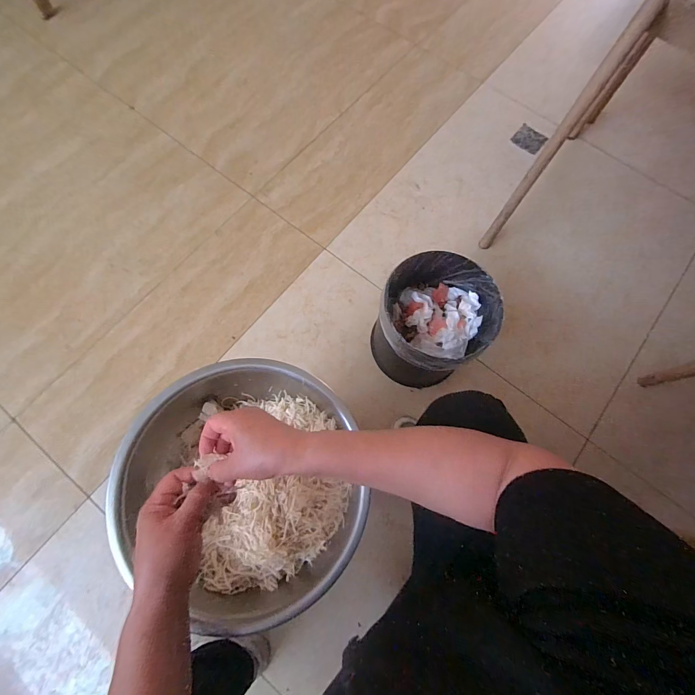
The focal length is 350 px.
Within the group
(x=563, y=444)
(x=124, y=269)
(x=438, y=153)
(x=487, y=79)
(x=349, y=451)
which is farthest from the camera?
(x=487, y=79)

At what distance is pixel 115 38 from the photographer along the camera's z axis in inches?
47.31

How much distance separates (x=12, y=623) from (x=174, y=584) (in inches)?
27.72

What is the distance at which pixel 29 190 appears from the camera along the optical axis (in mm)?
1011

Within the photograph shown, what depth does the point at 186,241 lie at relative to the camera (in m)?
0.949

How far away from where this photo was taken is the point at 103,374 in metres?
0.851

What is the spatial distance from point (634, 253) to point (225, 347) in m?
1.184

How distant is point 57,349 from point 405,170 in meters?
1.054

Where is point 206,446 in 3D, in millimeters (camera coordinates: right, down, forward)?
(-154, 109, 380)

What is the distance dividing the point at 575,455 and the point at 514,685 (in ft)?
2.191

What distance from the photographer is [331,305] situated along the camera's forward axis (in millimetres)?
906

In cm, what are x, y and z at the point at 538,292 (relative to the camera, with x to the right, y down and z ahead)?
(51.8, -15.0, 94.2)

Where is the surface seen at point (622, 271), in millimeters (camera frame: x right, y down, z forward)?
(775, -215, 976)

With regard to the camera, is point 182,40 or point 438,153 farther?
point 182,40

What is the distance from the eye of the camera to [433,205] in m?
0.998

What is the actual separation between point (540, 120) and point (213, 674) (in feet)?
5.308

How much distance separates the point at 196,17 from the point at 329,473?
1655 millimetres

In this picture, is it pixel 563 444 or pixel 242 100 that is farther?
pixel 242 100

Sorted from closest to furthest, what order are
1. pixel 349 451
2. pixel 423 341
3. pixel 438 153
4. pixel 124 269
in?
pixel 349 451, pixel 423 341, pixel 124 269, pixel 438 153

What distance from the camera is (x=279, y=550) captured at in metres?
0.472

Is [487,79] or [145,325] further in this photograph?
[487,79]

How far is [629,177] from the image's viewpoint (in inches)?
42.72

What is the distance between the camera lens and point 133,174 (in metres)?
1.010
